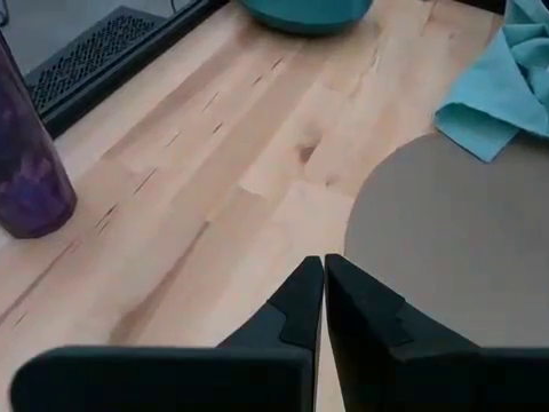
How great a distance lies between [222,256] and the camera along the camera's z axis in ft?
1.004

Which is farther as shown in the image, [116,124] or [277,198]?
[116,124]

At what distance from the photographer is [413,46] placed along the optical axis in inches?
19.76

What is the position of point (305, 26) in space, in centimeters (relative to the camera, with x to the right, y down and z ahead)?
(4.1, -22.9, 47.4)

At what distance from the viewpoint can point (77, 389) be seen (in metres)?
0.036

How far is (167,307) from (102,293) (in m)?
0.051

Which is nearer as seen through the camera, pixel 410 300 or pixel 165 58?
pixel 410 300

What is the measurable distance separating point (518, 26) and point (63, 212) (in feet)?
1.831

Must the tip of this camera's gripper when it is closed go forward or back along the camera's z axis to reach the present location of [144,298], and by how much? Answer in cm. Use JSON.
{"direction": "forward", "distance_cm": 17.5}

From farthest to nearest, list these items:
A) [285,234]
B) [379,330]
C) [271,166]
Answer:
[271,166]
[285,234]
[379,330]

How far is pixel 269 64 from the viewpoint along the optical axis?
0.459m

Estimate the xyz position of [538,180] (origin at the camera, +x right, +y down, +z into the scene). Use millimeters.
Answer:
(275, -27, 373)

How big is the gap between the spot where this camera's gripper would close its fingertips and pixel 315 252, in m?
0.206

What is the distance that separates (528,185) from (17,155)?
44.7 centimetres

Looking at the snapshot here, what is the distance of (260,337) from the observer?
0.060 meters

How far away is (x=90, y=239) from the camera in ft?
1.018

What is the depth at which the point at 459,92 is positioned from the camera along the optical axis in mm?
407

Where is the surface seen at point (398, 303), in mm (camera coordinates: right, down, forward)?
(25, 19, 72)

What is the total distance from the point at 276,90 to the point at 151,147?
15.6cm

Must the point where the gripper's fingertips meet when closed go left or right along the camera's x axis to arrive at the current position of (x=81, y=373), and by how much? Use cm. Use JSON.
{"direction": "left", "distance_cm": 3.3}

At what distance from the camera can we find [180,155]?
0.367 m

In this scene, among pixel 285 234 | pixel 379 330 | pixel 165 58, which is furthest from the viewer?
pixel 165 58

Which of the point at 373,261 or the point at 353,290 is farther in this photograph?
the point at 373,261

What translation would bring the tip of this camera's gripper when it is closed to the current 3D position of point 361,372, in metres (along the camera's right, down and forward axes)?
(0.002, 0.012, -0.039)

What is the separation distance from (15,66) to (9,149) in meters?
0.051

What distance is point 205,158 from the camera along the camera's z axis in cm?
36.6

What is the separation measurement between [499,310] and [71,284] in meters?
0.338
